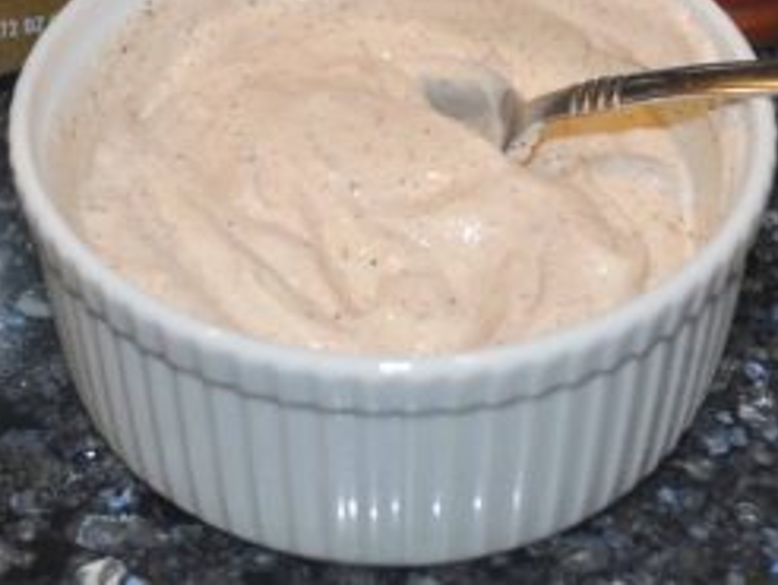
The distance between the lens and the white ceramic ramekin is 543 millimeters.
